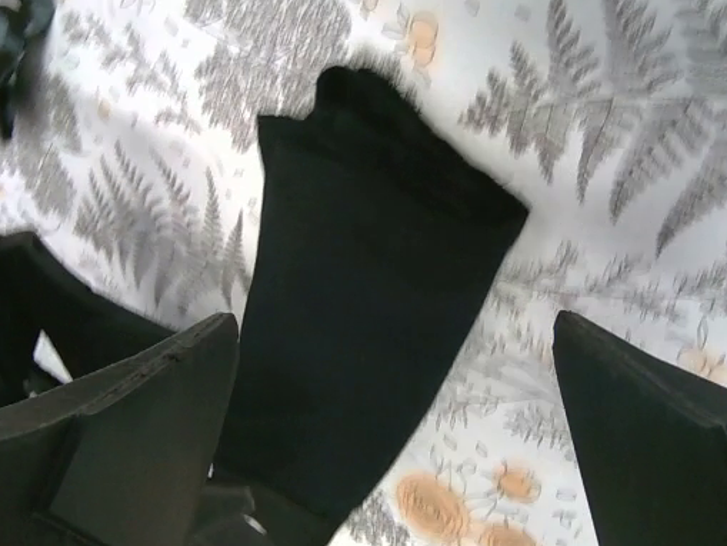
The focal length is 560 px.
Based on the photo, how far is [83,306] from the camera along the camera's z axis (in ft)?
0.90

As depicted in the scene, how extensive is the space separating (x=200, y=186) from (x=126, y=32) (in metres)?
0.09

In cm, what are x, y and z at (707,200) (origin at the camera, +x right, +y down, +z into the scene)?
(10.7, -2.2, 16.6)

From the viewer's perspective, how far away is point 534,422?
23.1 cm

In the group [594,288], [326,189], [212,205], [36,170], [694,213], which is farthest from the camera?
[36,170]

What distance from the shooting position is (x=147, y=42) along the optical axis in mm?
279

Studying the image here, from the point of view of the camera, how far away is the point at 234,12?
0.24 meters

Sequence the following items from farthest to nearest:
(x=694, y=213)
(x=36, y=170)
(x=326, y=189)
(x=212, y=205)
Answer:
(x=36, y=170) > (x=212, y=205) > (x=326, y=189) > (x=694, y=213)

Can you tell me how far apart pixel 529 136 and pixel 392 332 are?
101 mm

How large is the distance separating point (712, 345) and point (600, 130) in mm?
81

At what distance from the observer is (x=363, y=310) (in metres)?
0.25

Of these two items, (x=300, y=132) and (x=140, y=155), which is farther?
(x=140, y=155)

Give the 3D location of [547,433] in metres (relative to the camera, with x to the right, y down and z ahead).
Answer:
(0.076, 0.066, 0.229)

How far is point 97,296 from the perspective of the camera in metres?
0.28

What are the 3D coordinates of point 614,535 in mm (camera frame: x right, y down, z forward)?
(48, 50, 105)

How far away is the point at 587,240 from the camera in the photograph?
0.19 metres

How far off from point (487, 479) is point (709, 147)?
0.555ft

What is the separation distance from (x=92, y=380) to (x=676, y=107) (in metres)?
0.17

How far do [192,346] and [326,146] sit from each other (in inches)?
4.98

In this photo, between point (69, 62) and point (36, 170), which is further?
point (36, 170)

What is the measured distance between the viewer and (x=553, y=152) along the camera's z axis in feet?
0.62

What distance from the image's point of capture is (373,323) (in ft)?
0.81

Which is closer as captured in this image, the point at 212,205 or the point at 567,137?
the point at 567,137
